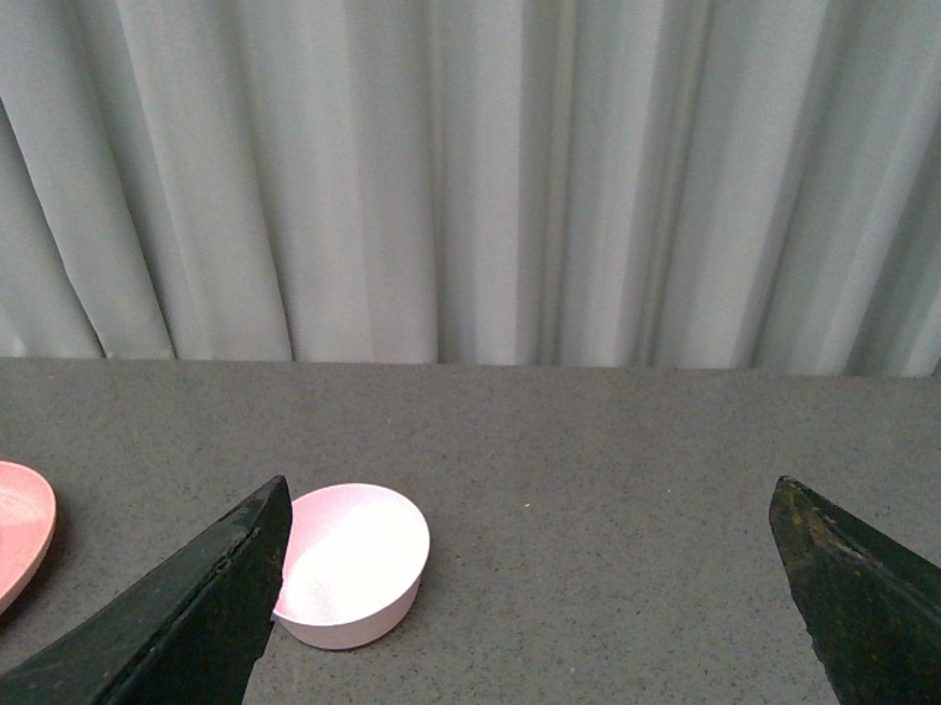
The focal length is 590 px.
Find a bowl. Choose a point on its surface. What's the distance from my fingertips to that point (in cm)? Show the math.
Where the fingertips would meet: pixel (517, 491), depth ~ 10.0 cm
Bowl: pixel (353, 558), depth ~ 44.9 cm
Ahead = object depth - fingertip depth = 44.9 - 10.0 = 34.9 cm
Right of the fingertips ~ -9.8 cm
Down from the fingertips ~ 13.1 cm
Total distance = sqrt(ahead**2 + right**2 + down**2) = sqrt(34.9**2 + (-9.8)**2 + 13.1**2) = 38.5 cm
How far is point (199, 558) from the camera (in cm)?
7.7
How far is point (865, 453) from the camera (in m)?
0.556
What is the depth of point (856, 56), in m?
0.552
